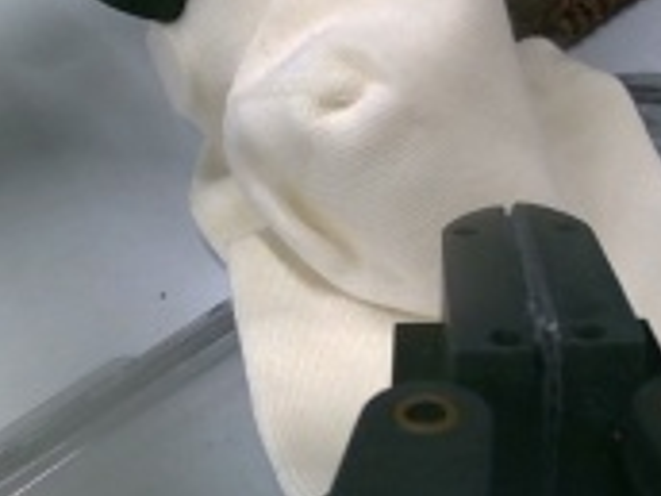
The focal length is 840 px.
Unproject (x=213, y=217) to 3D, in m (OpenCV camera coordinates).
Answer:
(-0.022, -0.006, 0.169)

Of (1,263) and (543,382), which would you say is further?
(1,263)

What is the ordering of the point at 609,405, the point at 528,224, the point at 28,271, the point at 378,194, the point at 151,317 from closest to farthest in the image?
1. the point at 609,405
2. the point at 528,224
3. the point at 378,194
4. the point at 151,317
5. the point at 28,271

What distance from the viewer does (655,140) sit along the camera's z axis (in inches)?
6.10

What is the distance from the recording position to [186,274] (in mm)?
189

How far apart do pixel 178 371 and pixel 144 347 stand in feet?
0.044

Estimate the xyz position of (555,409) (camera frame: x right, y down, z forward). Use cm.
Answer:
(2.0, 1.5, 7.4)

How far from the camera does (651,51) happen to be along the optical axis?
170 millimetres

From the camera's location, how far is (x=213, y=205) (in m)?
0.169

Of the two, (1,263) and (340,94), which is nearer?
(340,94)

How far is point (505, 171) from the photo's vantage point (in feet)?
0.369

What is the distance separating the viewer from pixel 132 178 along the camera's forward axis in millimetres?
217

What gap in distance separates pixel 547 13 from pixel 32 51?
175mm

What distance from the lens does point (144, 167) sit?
218 mm

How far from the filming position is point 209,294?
7.23 inches

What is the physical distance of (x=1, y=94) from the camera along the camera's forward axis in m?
0.268

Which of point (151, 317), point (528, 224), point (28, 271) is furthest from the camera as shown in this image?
point (28, 271)

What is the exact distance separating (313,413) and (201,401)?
55 mm

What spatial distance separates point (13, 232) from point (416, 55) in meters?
0.147

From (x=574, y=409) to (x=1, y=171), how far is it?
0.679ft

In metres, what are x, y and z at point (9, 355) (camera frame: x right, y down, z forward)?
(-0.071, 0.024, 0.199)

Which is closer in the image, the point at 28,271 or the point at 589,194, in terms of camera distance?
the point at 589,194
